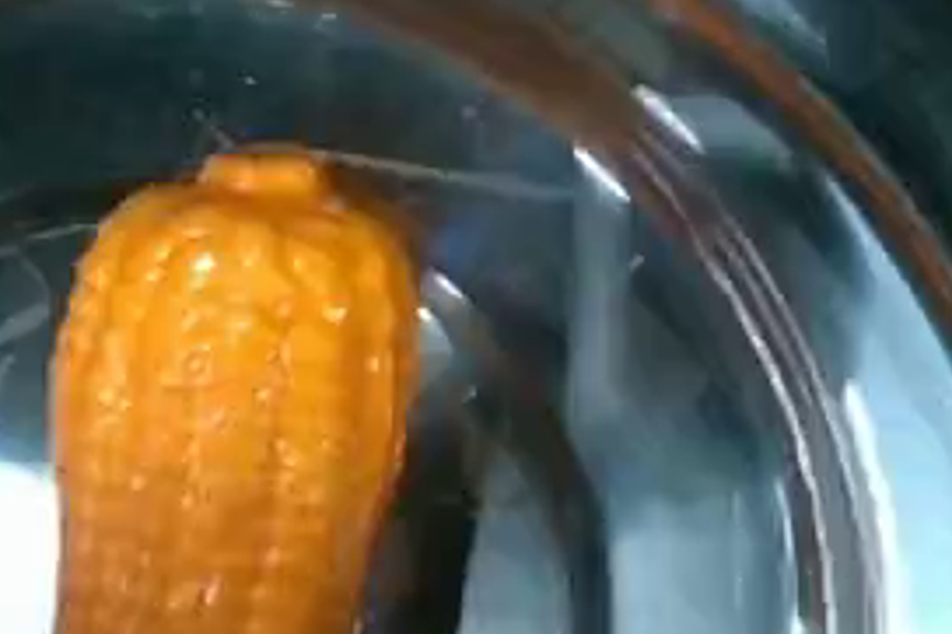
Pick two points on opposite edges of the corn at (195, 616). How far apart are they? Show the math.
Real size ≈ 4.0 cm
Endpoints: (58, 606), (362, 630)
Size in the image = √((362 − 58)² + (630 − 606)²) = 305 px
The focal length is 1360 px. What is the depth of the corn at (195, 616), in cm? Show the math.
Distance = focal length × real size ÷ size in the image = 1360 × 4.0 ÷ 305 = 17.8 cm
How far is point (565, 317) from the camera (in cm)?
22.0
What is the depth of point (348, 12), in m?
0.220
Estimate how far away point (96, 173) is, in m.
0.221
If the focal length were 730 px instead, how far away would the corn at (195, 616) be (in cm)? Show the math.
Distance = focal length × real size ÷ size in the image = 730 × 4.0 ÷ 305 = 9.6 cm
